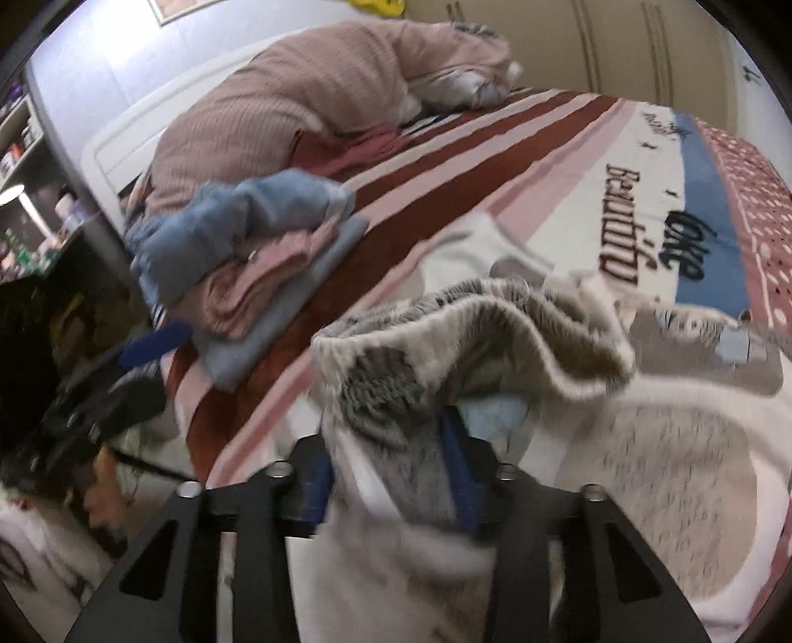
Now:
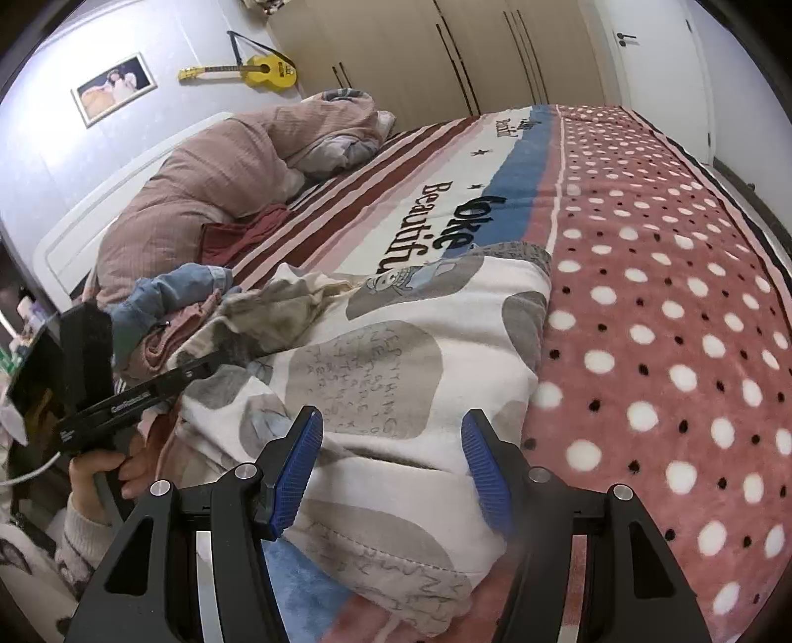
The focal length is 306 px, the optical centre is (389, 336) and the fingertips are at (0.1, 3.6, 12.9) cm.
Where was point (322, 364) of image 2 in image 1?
[630, 459]
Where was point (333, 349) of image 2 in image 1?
[657, 440]
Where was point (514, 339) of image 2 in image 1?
out of view
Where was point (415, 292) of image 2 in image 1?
[735, 374]
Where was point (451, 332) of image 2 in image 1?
[766, 451]
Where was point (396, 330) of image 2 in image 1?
[729, 434]
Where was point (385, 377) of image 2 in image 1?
[708, 498]
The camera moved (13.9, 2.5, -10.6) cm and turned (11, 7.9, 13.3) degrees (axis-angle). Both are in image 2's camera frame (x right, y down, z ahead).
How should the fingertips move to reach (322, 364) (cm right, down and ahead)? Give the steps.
Same point in image 1: (630, 459)
Lens distortion: too large to triangulate
Depth by eye ~ 19.6 cm
Right of the camera = (x - centre x) * depth / focal length = (322 - 389) * 19.6 / 306 = -4.3 cm
Down from the camera = (y - centre y) * depth / focal length = (364 - 336) * 19.6 / 306 = 1.8 cm
From the fingertips = (right, down, depth) - fingertips = (-4.3, 1.8, 19.6) - (0.1, 3.6, 12.9) = (-4.4, -1.8, 6.7) cm
Between the fingers? no
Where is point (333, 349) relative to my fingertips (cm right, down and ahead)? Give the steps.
Same point in image 1: (657, 440)
Lens distortion: too large to triangulate
Depth by eye ~ 19.8 cm
Right of the camera = (x - centre x) * depth / focal length = (333 - 389) * 19.8 / 306 = -3.6 cm
Down from the camera = (y - centre y) * depth / focal length = (349 - 336) * 19.8 / 306 = 0.8 cm
From the fingertips = (right, down, depth) - fingertips = (-3.6, 0.8, 19.8) - (0.1, 3.6, 12.9) = (-3.7, -2.8, 6.9) cm
Between the fingers? no
